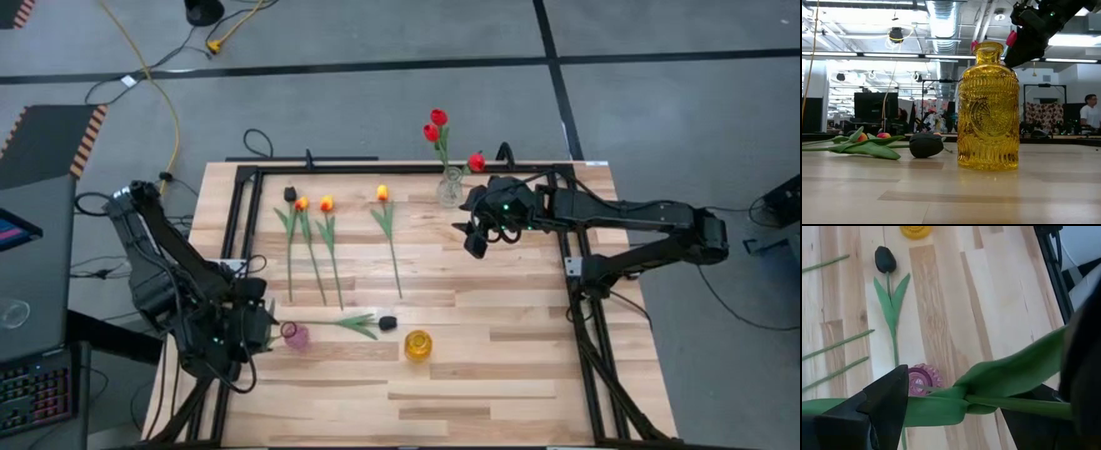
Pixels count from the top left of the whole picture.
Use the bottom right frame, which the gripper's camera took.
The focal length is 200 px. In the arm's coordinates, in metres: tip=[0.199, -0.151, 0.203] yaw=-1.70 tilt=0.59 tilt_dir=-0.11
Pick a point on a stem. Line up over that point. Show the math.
Stem: at (1018, 406)
Going straight down, the gripper lands at: (941, 384)
Error right in the picture ≈ 0.023 m
Error up in the picture ≈ -0.014 m
Picture right, in the arm's axes = (cos(yaw), sin(yaw)) = (cos(-1.70), sin(-1.70)) = (-0.129, -0.992)
Picture up, in the arm's axes = (-sin(yaw), cos(yaw)) = (0.992, -0.129)
Move = error right × picture right + error up × picture up = 0.023 × (-0.129, -0.992) + (-0.014) × (0.992, -0.129) = (-0.017, -0.021) m
Goal = tip + move = (0.199, -0.151) + (-0.017, -0.021) = (0.182, -0.172) m
Distance to move = √((-0.017)² + (-0.021)²) = 0.027 m
Already lined up (within 0.02 m)? 0.027 ≥ 0.02, so no
